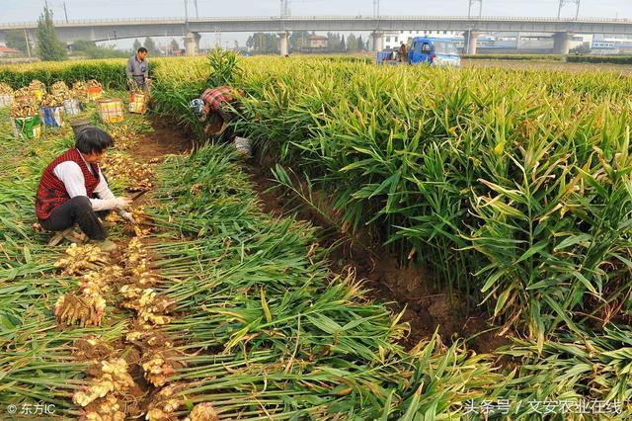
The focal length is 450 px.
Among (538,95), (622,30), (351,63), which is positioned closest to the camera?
(538,95)

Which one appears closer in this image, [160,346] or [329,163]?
[160,346]

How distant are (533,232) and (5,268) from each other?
3.13 meters

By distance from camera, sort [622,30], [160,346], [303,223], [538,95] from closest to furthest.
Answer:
[160,346], [538,95], [303,223], [622,30]

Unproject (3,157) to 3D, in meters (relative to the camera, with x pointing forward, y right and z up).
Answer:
(5.59, -3.91, 0.66)

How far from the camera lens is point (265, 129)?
432cm

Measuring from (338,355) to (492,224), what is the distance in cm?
92

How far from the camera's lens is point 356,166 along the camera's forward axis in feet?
8.40

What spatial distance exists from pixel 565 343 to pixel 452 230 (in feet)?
2.32

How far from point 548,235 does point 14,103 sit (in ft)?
34.7

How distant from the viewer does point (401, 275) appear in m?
2.76

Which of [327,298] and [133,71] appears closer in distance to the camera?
[327,298]

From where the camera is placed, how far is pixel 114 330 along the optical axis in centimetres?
225

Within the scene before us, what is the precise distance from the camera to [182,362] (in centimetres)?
204

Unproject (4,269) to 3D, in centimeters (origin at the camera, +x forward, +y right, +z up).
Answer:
(279, -195, -37)

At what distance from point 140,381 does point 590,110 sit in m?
2.79

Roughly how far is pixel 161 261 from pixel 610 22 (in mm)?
68256

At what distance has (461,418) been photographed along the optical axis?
1.79m

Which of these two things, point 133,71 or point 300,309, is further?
point 133,71

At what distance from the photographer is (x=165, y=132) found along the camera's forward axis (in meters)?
7.61

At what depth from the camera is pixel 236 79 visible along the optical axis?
18.8 feet

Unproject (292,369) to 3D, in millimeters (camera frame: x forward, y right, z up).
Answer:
(1982, -103, -704)

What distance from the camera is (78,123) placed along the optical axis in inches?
240
